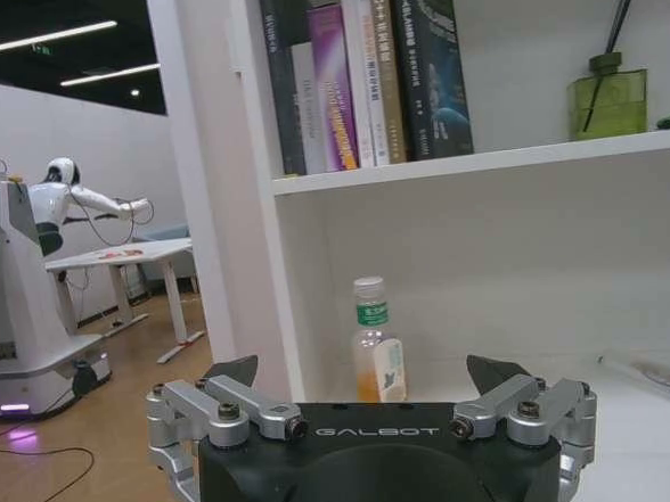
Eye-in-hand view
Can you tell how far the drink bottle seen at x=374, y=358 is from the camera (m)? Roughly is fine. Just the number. 0.6
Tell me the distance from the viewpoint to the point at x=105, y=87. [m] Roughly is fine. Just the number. 6.1
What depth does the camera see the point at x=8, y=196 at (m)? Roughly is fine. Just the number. 2.3
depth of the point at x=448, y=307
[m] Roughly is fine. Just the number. 0.8
